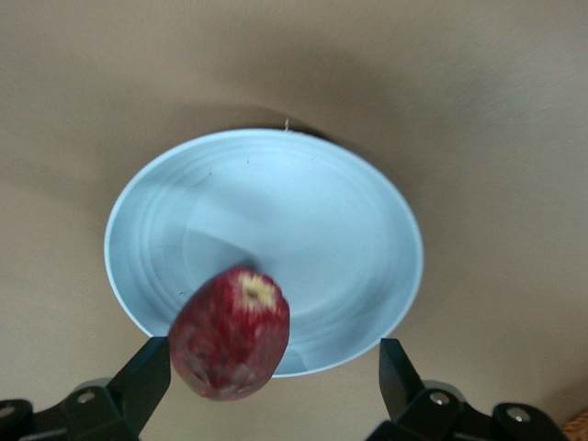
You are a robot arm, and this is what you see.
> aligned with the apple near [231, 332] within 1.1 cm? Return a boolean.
False
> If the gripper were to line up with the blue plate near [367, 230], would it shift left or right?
Right
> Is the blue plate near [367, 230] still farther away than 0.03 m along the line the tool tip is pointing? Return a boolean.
True
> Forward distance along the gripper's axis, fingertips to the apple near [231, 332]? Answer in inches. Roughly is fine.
1 in
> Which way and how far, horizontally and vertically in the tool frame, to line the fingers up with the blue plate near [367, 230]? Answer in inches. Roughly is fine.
2 in to the right / 2 in up
